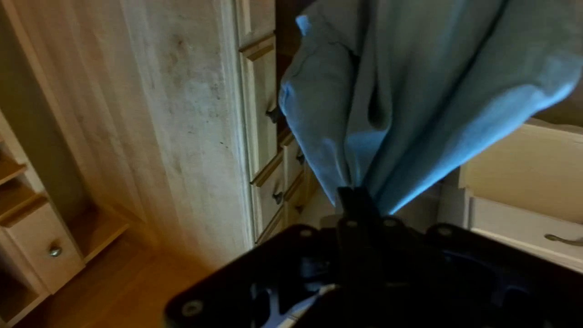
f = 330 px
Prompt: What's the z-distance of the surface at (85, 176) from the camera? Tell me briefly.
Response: It's roughly 86.1 cm from the lens.

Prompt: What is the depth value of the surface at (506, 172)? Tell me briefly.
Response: I'd say 104.6 cm.

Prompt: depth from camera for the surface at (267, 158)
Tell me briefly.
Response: 69.1 cm from the camera.

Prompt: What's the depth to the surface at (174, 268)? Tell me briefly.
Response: I'd estimate 84.3 cm.

